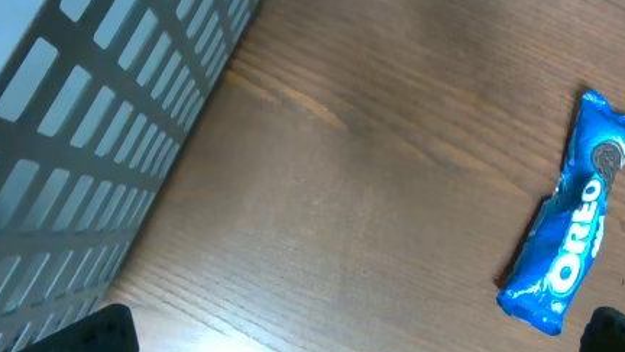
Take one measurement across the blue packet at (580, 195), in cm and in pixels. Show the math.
True span ≈ 18.1 cm
Edges: (527, 322), (616, 113)
Span in pixels = sqrt((616 - 527)^2 + (322 - 113)^2) = 227 px
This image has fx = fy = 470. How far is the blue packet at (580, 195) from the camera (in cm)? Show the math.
Depth = focal length * true span / span in pixels = 470 * 18.1 / 227 = 37.5 cm
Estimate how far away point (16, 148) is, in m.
0.16
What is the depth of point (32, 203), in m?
0.19
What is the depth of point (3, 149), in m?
0.15
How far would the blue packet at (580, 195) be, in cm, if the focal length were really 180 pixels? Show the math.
Depth = focal length * true span / span in pixels = 180 * 18.1 / 227 = 14.4 cm
